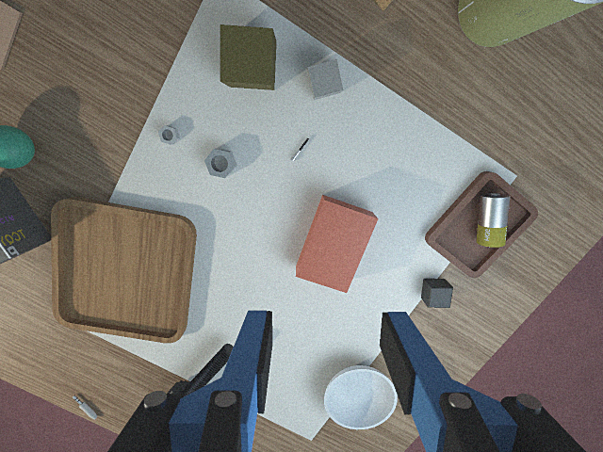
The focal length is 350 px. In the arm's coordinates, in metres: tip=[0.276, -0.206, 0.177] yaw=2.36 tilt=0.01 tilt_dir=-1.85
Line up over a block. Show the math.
Block: pixel (335, 244)
Going straight down, the gripper lands at: (310, 195)
Gap right in the picture ≈ 0.026 m
Gap up in the picture ≈ -0.042 m
Picture right, in the arm's axes = (cos(yaw), sin(yaw)) = (cos(2.36), sin(2.36)) = (-0.710, 0.704)
Picture up, in the arm's axes = (-sin(yaw), cos(yaw)) = (-0.704, -0.710)
Move = gap right * picture right + gap up * picture up = 0.026 * (-0.710, 0.704) + (-0.042) * (-0.704, -0.710) = (0.011, 0.048) m
New position = tip + move = (0.276, -0.206) + (0.011, 0.048) = (0.287, -0.158) m
Distance to move = sqrt(0.011^2 + 0.048^2) = 0.049 m
Lined up before moving (within 0.02 m)? 0.049 >= 0.02, so no
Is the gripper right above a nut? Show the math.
Nut: pixel (214, 169)
Going straight down, the gripper lands at: (310, 195)
Gap right in the picture ≈ -0.094 m
Gap up in the picture ≈ 0.027 m
Picture right, in the arm's axes = (cos(yaw), sin(yaw)) = (cos(2.36), sin(2.36)) = (-0.710, 0.704)
Picture up, in the arm's axes = (-sin(yaw), cos(yaw)) = (-0.704, -0.710)
Move = gap right * picture right + gap up * picture up = -0.094 * (-0.710, 0.704) + 0.027 * (-0.704, -0.710) = (0.048, -0.085) m
New position = tip + move = (0.276, -0.206) + (0.048, -0.085) = (0.324, -0.291) m
Distance to move = sqrt(0.048^2 + (-0.085)^2) = 0.098 m
Lined up (within 0.02 m)? 0.098 >= 0.02, so no
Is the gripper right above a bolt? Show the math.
Bolt: pixel (299, 151)
Going straight down, the gripper lands at: (310, 195)
Gap right in the picture ≈ -0.012 m
Gap up in the picture ≈ 0.045 m
Picture right, in the arm's axes = (cos(yaw), sin(yaw)) = (cos(2.36), sin(2.36)) = (-0.710, 0.704)
Picture up, in the arm's axes = (-sin(yaw), cos(yaw)) = (-0.704, -0.710)
Move = gap right * picture right + gap up * picture up = -0.012 * (-0.710, 0.704) + 0.045 * (-0.704, -0.710) = (-0.023, -0.040) m
New position = tip + move = (0.276, -0.206) + (-0.023, -0.040) = (0.253, -0.246) m
Distance to move = sqrt((-0.023)^2 + (-0.040)^2) = 0.046 m
Lined up (within 0.02 m)? 0.046 >= 0.02, so no
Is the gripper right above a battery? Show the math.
Battery: pixel (493, 219)
Going straight down, the gripper lands at: (310, 195)
Gap right in the picture ≈ 0.177 m
Gap up in the picture ≈ -0.015 m
Picture right, in the arm's axes = (cos(yaw), sin(yaw)) = (cos(2.36), sin(2.36)) = (-0.710, 0.704)
Picture up, in the arm's axes = (-sin(yaw), cos(yaw)) = (-0.704, -0.710)
Move = gap right * picture right + gap up * picture up = 0.177 * (-0.710, 0.704) + (-0.015) * (-0.704, -0.710) = (-0.115, 0.135) m
New position = tip + move = (0.276, -0.206) + (-0.115, 0.135) = (0.161, -0.071) m
Distance to move = sqrt((-0.115)^2 + 0.135^2) = 0.177 m
Lined up (within 0.02 m)? 0.177 >= 0.02, so no
